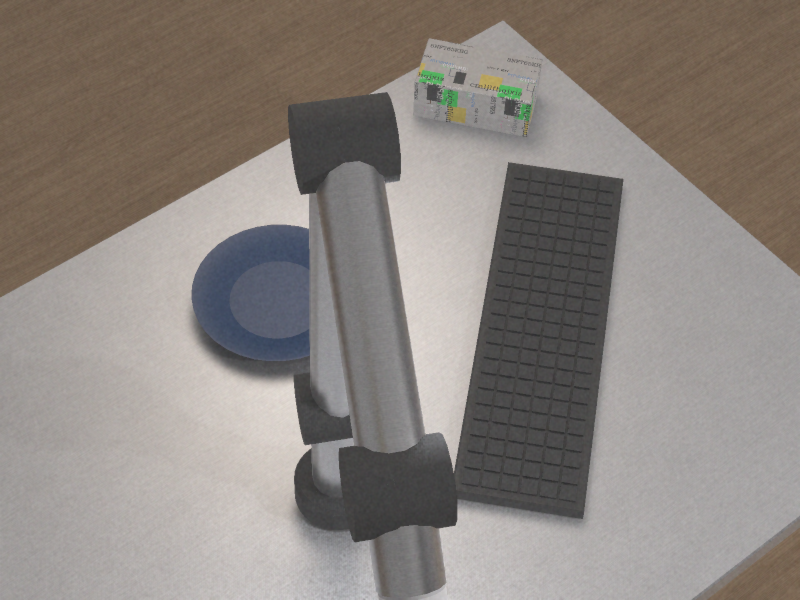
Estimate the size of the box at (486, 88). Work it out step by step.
True size ≈ 13.8 cm
Edges: (416, 76), (536, 98)
Apparent size = sqrt((536 - 416)^2 + (98 - 76)^2) = 122 px
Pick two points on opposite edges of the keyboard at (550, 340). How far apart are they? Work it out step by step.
True size ≈ 12.9 cm
Edges: (479, 330), (603, 348)
Apparent size = sqrt((603 - 479)^2 + (348 - 330)^2) = 125 px
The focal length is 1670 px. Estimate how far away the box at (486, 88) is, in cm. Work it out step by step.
Distance = focal length * true size / apparent size = 1670 * 13.8 / 122 = 188.9 cm
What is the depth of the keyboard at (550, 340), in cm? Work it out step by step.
Distance = focal length * true size / apparent size = 1670 * 12.9 / 125 = 172.3 cm
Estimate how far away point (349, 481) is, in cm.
109.9
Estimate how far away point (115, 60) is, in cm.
302.4
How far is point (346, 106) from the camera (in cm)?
115.8
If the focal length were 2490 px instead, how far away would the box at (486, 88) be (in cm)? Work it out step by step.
Distance = focal length * true size / apparent size = 2490 * 13.8 / 122 = 281.7 cm
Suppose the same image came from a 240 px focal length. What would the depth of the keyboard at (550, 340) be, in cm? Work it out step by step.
Distance = focal length * true size / apparent size = 240 * 12.9 / 125 = 24.8 cm
